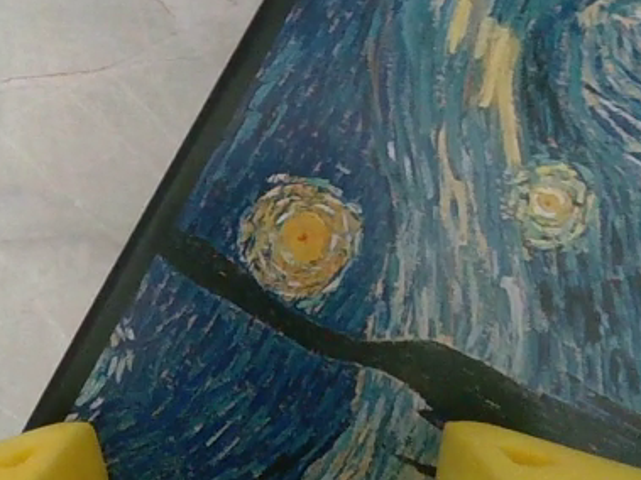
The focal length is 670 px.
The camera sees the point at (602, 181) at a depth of 0.10 meters.
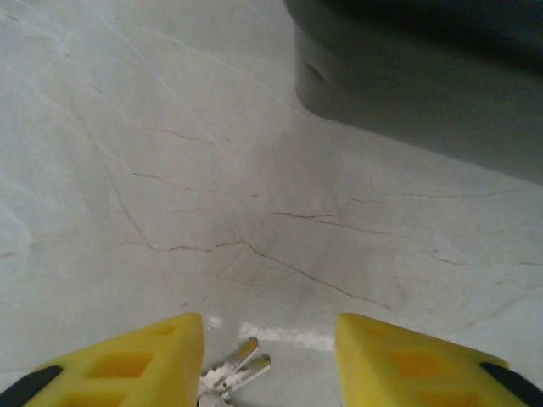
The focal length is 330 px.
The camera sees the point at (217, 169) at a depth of 0.12 meters.
